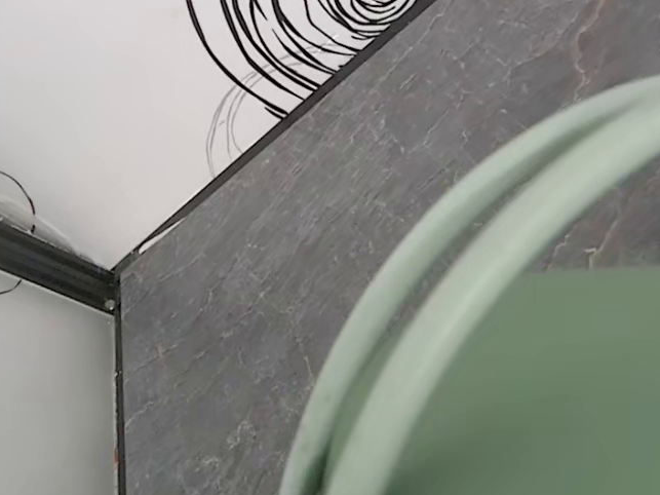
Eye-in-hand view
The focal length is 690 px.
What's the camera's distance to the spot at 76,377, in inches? ~27.6 inches
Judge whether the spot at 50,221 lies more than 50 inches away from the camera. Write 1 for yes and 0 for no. 0
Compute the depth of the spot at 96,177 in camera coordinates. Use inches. ~27.5 inches
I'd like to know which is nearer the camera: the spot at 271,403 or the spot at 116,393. The spot at 271,403
